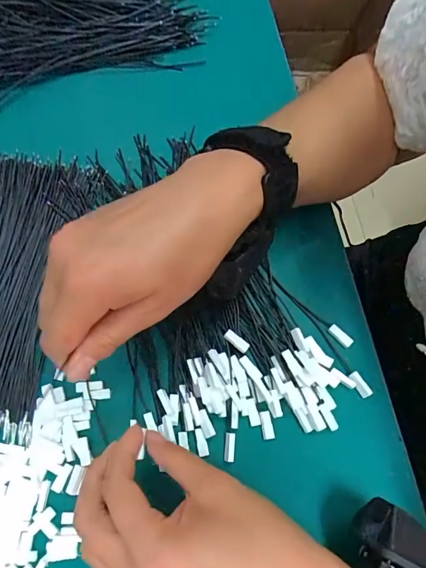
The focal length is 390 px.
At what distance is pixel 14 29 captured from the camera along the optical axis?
0.370 m

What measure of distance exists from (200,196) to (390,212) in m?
0.526

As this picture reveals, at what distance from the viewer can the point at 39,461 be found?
24.9 centimetres

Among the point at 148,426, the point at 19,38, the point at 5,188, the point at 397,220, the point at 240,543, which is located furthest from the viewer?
the point at 397,220

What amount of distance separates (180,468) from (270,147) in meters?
0.186

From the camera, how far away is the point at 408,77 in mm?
283

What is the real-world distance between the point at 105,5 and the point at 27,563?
0.463 meters

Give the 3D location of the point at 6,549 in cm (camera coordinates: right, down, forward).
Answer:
(-13.7, 17.7, 23.0)

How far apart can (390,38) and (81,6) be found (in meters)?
0.270

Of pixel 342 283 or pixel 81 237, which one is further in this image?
pixel 342 283

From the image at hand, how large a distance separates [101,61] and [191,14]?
3.72 inches

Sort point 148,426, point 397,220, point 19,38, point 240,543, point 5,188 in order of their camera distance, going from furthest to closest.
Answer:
point 397,220 > point 19,38 > point 5,188 > point 148,426 > point 240,543

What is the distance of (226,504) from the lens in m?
0.189

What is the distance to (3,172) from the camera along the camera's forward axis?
13.17 inches

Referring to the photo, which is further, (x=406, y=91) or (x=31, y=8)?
(x=31, y=8)

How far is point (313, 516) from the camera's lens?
0.257 metres

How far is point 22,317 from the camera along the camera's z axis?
0.287 meters

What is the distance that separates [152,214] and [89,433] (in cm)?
16.3

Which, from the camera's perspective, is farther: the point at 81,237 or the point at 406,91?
the point at 406,91

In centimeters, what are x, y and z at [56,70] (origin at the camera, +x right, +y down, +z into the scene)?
(-14.4, -18.8, 38.0)

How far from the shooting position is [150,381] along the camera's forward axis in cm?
27.7

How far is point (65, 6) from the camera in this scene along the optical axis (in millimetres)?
388

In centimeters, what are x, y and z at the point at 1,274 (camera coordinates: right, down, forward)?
(-16.4, -0.5, 29.9)
